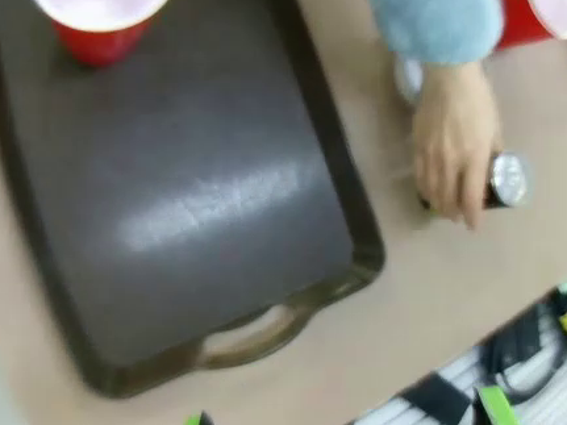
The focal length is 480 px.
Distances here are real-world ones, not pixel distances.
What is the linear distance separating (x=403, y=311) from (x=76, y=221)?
34.7cm

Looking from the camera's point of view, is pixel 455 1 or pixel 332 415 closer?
pixel 455 1

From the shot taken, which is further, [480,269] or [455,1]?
[480,269]

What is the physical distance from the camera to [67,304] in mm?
354

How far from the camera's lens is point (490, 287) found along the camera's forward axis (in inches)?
22.04

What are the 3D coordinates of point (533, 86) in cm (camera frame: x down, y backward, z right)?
(-18.0, -58.7, 34.5)

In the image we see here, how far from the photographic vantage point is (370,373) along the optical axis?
481 millimetres

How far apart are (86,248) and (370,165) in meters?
0.29

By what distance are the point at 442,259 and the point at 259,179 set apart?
0.25 m

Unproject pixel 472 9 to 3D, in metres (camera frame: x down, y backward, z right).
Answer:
(-0.155, -0.320, 0.141)

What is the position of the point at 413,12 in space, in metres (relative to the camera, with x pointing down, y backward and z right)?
(-0.152, -0.330, 0.096)

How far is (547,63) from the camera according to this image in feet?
1.98

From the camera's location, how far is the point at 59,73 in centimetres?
35.4

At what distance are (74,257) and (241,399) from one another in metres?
0.20

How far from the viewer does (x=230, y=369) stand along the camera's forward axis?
411mm

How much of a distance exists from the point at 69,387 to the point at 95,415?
3.2cm

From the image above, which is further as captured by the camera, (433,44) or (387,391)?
(387,391)

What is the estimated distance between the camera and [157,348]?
0.38 metres

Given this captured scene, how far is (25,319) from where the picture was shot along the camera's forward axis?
338mm

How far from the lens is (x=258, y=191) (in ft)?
1.41

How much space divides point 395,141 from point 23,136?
1.186 ft
